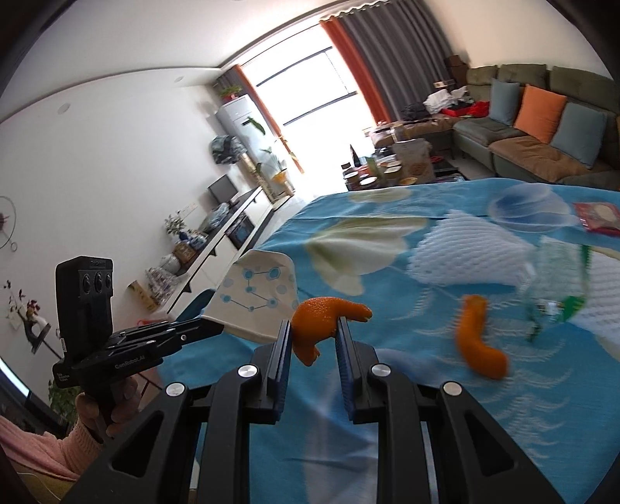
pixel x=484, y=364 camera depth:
10.8 cm
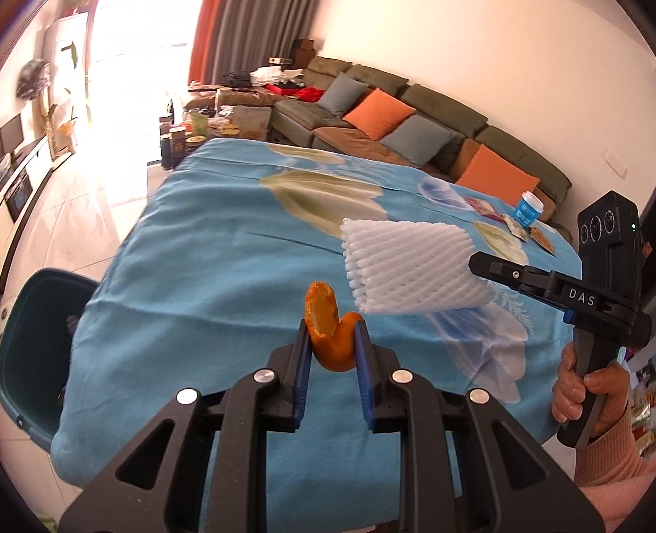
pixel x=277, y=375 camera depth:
7.9 cm
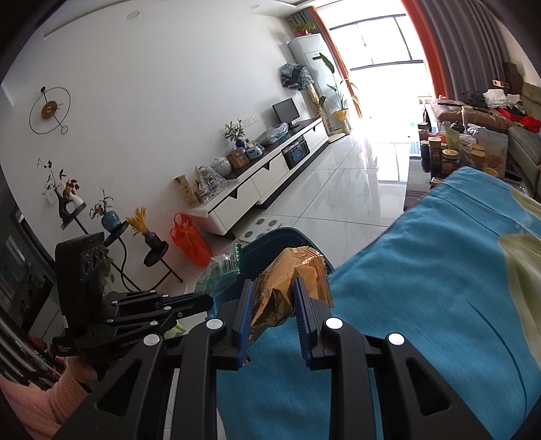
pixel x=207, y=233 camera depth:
187.7 cm
